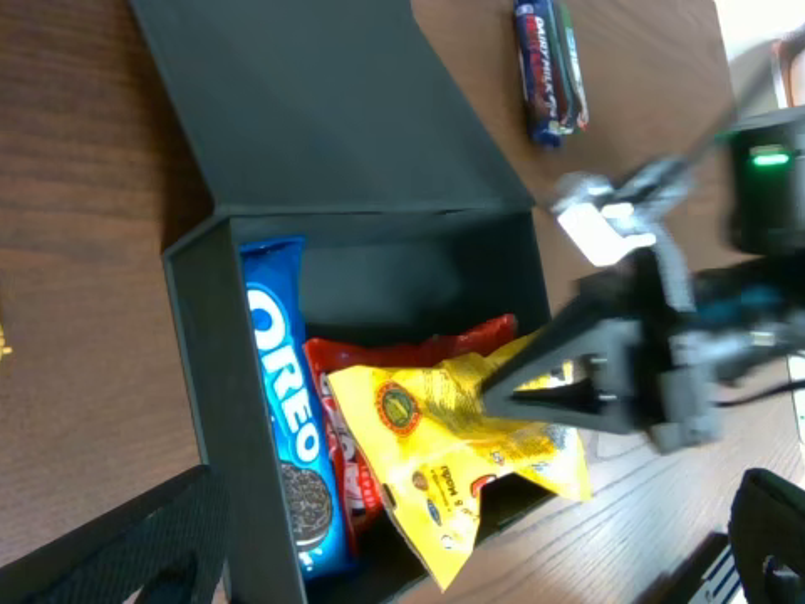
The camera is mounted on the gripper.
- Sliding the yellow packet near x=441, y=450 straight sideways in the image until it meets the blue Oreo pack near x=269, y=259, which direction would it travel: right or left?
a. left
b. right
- a.
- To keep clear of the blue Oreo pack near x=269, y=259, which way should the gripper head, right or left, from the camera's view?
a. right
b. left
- a.
